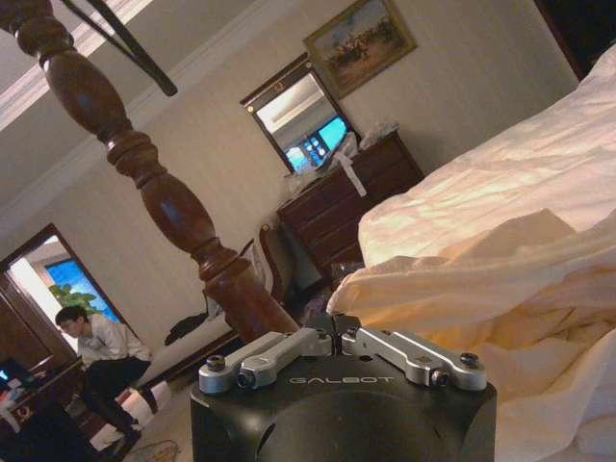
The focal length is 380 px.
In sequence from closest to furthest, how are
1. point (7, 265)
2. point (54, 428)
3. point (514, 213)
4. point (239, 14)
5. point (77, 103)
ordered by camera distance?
1. point (77, 103)
2. point (514, 213)
3. point (54, 428)
4. point (239, 14)
5. point (7, 265)

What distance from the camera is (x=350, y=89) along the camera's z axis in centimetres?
347.0

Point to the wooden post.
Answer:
(165, 192)

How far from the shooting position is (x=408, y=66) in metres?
3.401

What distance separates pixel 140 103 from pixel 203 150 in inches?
30.27

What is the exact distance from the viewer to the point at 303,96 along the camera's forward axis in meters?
3.485

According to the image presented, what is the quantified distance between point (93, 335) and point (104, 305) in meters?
1.125

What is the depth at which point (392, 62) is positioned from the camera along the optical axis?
3401 millimetres

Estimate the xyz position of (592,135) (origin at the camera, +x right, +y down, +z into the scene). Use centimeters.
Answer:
(60.0, -21.3, 80.0)

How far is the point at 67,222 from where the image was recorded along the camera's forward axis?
156.99 inches

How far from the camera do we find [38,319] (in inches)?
165.65

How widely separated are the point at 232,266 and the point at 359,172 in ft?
8.470

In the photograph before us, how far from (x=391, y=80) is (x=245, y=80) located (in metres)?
1.345

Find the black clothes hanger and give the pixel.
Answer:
(126, 43)

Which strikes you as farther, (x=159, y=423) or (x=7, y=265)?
(x=7, y=265)

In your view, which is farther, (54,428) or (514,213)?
(54,428)

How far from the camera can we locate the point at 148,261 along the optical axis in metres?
3.972

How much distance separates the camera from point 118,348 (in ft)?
10.424

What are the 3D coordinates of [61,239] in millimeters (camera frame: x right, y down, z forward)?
(-2672, 40, 4028)
